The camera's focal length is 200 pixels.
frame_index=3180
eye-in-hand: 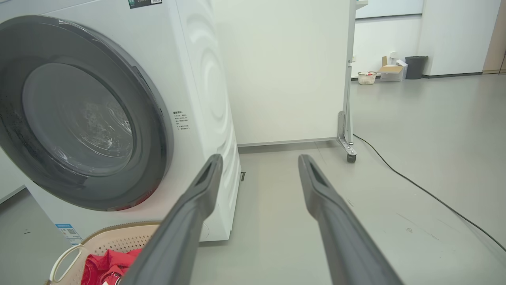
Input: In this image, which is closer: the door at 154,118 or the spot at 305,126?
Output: the door at 154,118
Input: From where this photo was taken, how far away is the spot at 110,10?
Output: 36.0 centimeters
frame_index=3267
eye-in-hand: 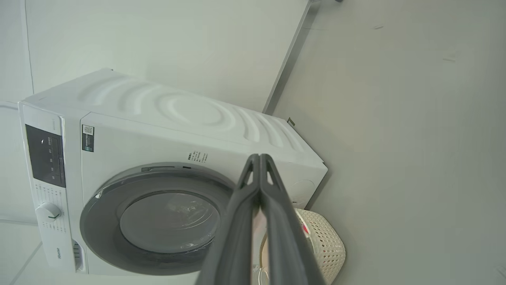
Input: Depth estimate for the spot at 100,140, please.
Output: 43.3 centimeters
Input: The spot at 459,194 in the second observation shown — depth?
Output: 34.2 centimeters
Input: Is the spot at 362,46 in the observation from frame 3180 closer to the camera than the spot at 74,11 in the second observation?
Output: no
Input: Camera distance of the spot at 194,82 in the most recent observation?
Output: 95.1 centimeters
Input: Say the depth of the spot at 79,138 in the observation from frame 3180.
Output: 53.3 centimeters
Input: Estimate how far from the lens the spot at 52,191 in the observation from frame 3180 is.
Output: 51.9 centimeters
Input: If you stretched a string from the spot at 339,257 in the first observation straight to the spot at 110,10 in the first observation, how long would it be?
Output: 53.1 centimeters
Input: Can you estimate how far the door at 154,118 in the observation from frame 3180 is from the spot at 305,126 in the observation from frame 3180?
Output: 82.7 centimeters
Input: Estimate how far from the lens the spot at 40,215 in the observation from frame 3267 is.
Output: 49.2 centimeters
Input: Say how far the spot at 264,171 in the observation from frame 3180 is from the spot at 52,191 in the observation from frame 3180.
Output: 83.1 centimeters
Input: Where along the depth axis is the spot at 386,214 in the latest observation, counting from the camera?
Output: 46.1 centimeters
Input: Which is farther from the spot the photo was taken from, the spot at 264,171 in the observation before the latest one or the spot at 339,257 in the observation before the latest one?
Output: the spot at 264,171 in the observation before the latest one
